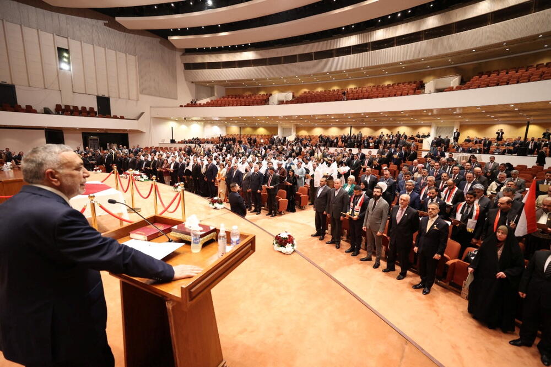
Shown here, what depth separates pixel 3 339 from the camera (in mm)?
1119

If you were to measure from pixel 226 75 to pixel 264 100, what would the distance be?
580 cm

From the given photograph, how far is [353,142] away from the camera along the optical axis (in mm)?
16938

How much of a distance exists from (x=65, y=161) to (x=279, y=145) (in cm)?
1790

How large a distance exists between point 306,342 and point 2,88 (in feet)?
74.3

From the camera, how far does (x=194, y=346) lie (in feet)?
5.39

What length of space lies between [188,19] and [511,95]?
20.5 metres

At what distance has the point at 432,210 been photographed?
13.2 feet

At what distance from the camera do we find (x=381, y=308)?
365 cm

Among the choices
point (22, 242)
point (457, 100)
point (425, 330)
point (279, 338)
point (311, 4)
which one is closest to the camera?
point (22, 242)

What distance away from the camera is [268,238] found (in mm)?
4719

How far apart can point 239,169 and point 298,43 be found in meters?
17.5

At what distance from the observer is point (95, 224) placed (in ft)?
12.4

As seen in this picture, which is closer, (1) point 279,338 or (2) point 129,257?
(2) point 129,257

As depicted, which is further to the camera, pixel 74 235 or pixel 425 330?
pixel 425 330

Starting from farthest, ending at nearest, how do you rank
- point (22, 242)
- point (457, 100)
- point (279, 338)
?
1. point (457, 100)
2. point (279, 338)
3. point (22, 242)

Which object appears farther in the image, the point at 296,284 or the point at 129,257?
the point at 296,284

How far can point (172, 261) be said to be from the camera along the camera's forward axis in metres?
1.55

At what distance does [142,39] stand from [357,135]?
66.2 feet

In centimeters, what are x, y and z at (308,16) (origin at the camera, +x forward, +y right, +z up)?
(1934, 249, 1269)

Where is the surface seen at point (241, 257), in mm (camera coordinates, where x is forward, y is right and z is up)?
(1670, -226, -482)

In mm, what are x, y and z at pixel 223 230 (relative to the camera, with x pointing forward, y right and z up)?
(1708, -349, -316)

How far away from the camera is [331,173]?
956 cm
